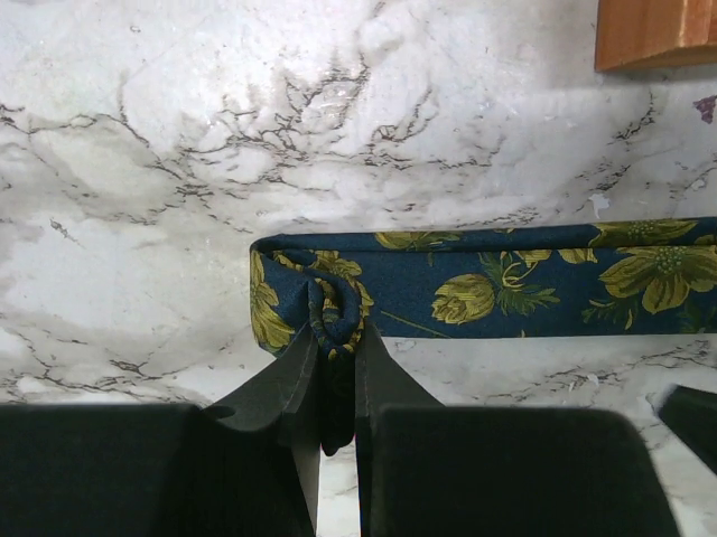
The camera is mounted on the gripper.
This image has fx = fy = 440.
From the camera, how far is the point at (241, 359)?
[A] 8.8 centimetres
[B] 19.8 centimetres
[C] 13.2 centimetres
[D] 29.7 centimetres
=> [B] 19.8 centimetres
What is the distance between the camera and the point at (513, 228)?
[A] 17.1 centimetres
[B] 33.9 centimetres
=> [A] 17.1 centimetres
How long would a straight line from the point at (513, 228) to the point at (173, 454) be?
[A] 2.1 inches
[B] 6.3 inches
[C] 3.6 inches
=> [B] 6.3 inches
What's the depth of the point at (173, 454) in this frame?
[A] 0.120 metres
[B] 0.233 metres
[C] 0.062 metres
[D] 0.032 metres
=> [D] 0.032 metres
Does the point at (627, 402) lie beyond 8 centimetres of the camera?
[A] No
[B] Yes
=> [B] Yes
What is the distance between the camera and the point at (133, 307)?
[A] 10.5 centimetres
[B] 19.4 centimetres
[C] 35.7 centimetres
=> [B] 19.4 centimetres
